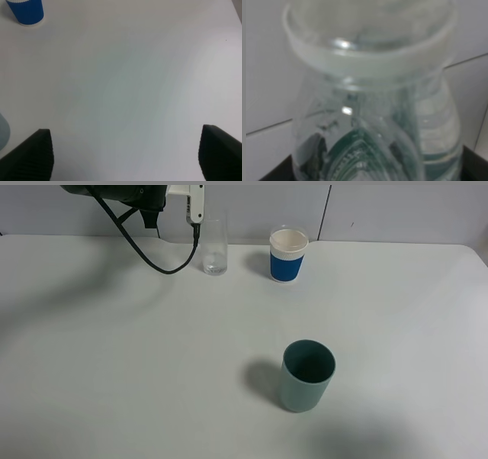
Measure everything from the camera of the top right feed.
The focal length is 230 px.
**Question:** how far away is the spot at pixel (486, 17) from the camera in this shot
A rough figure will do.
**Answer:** 0.21 metres

